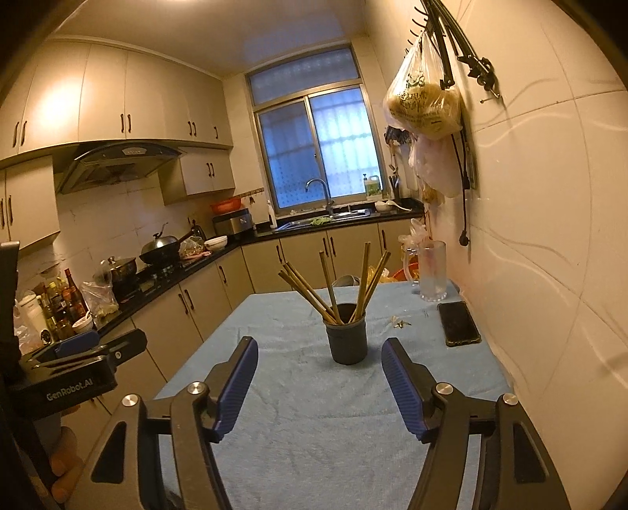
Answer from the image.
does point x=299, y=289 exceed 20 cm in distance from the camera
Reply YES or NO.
YES.
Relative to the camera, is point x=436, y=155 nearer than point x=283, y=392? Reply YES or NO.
NO.
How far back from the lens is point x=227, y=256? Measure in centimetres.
169.9
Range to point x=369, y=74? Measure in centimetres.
158.3
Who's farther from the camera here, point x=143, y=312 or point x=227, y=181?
point x=227, y=181
